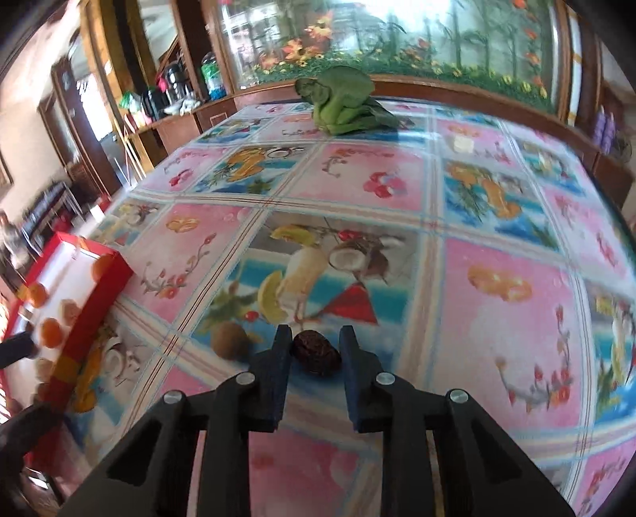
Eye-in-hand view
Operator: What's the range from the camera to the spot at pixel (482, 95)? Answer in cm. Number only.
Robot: 68
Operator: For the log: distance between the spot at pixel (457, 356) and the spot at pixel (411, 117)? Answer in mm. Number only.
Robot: 379
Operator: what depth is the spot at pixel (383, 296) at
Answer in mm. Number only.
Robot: 142
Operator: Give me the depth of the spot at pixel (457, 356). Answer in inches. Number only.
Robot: 4
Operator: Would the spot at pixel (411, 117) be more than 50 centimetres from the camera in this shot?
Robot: No.
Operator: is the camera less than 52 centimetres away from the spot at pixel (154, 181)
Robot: Yes.
